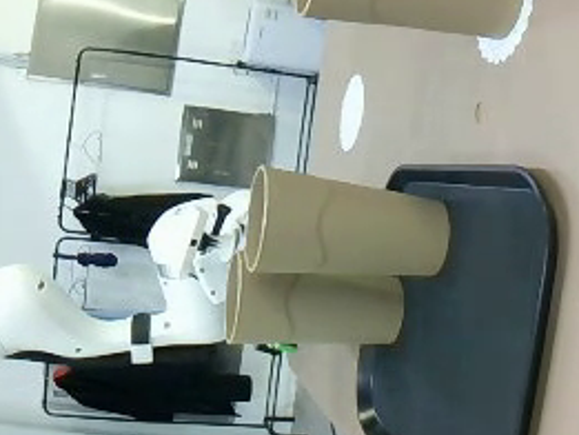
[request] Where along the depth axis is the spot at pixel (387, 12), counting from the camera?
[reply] 55.8 centimeters.
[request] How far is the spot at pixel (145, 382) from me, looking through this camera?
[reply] 415.5 centimeters.
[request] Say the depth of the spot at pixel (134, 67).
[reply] 419.7 centimeters.
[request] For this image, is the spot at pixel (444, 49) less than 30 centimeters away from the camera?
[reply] No.
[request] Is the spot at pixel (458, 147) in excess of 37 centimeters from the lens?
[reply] Yes.
